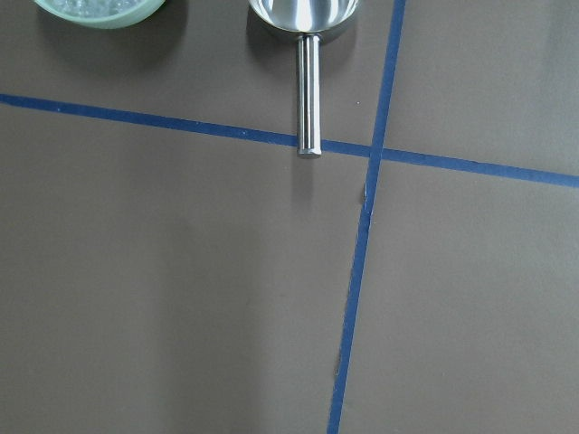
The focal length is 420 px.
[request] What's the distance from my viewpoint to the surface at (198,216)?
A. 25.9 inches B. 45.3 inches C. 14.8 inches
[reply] C. 14.8 inches
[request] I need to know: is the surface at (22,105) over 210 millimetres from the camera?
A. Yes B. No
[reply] A. Yes
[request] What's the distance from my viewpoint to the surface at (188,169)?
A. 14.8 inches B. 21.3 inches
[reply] A. 14.8 inches
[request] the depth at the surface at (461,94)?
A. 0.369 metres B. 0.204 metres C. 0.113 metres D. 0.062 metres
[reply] A. 0.369 metres
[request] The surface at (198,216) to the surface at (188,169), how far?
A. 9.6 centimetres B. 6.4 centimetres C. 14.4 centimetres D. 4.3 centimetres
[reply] D. 4.3 centimetres
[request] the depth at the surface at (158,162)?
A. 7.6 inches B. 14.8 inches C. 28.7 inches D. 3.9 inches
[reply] B. 14.8 inches
